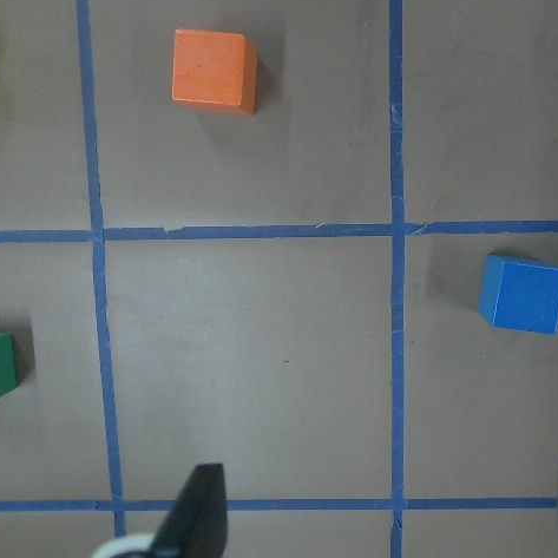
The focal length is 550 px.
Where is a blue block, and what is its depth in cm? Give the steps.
Position in the image: (523, 293)
Endpoints: (516, 330), (528, 260)
Size in pixels = √((528 − 516)² + (330 − 260)²) = 71 px
Actual size ≈ 5.1 cm
Distance from the camera = focal length × actual size / size in pixels = 550 × 5.1 / 71 = 39.5 cm
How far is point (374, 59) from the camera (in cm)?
42.3
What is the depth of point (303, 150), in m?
0.43
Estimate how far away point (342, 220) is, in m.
0.44
